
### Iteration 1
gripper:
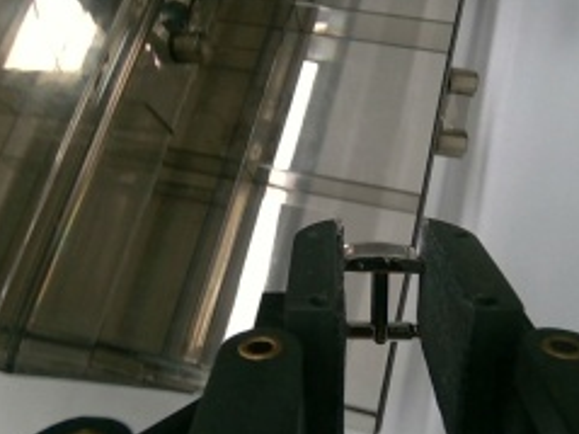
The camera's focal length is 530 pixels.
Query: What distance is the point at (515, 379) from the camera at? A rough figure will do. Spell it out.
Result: Seventy-two millimetres
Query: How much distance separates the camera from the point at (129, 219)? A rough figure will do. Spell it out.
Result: One hundred sixty-three millimetres
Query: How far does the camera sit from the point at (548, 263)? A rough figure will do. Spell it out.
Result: Two hundred two millimetres
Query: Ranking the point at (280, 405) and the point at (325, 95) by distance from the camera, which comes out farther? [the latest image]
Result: The point at (325, 95)

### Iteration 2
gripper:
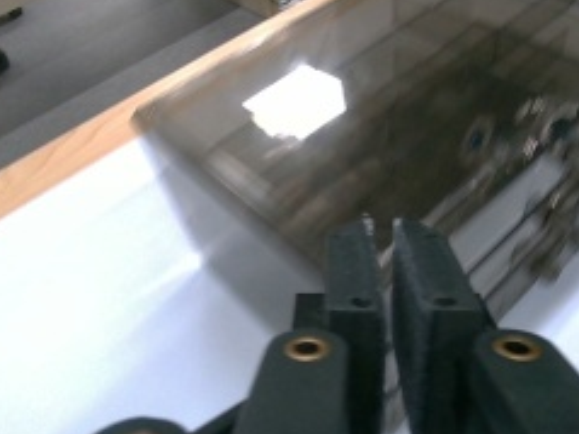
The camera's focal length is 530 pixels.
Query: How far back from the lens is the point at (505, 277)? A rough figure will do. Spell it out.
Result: Two hundred ten millimetres
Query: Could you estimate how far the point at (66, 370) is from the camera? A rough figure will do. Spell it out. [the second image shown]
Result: Two hundred sixty millimetres
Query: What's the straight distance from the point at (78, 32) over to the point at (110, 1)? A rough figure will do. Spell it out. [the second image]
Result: One hundred ninety-nine millimetres
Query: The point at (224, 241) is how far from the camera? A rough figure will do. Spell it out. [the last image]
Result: Two hundred eighteen millimetres
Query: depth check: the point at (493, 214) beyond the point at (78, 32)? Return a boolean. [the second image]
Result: False
